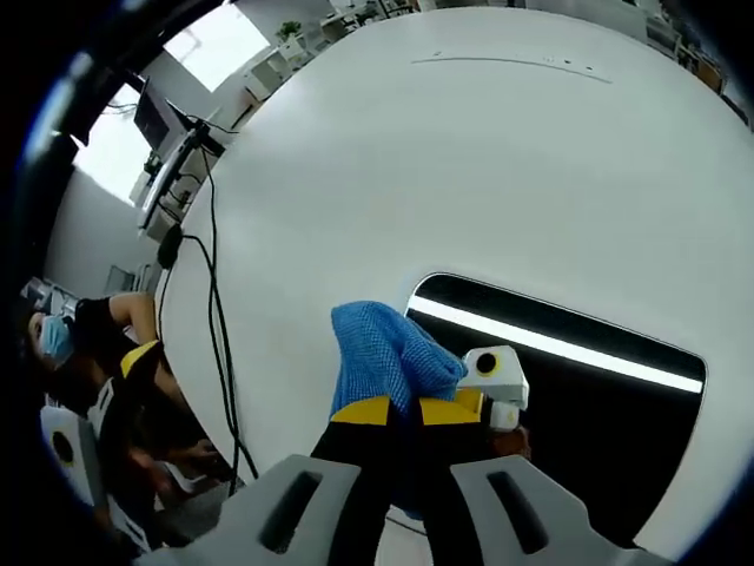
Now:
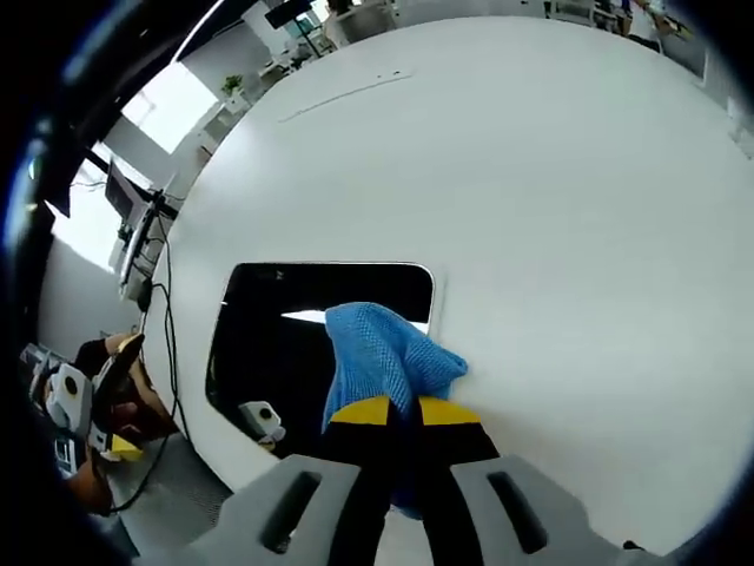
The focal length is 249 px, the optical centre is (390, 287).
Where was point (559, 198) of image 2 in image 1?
out of view
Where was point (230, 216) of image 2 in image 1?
[364, 167]
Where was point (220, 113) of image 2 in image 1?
[271, 57]
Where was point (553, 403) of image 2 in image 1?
out of view
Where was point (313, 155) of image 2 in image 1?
[534, 132]
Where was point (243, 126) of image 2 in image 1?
[331, 61]
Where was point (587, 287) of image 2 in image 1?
out of view
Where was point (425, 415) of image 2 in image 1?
on the gripper
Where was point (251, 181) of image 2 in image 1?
[399, 124]
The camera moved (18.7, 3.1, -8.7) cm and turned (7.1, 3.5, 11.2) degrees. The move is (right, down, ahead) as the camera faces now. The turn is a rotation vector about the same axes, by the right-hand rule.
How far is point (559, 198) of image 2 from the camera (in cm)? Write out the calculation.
Same point in image 1: out of view, so can't triangulate
Depth by eye ~ 14.0 cm
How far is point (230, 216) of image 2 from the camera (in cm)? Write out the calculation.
Same point in image 1: (364, 167)
Lens distortion: too large to triangulate
Depth by eye ~ 31.0 cm
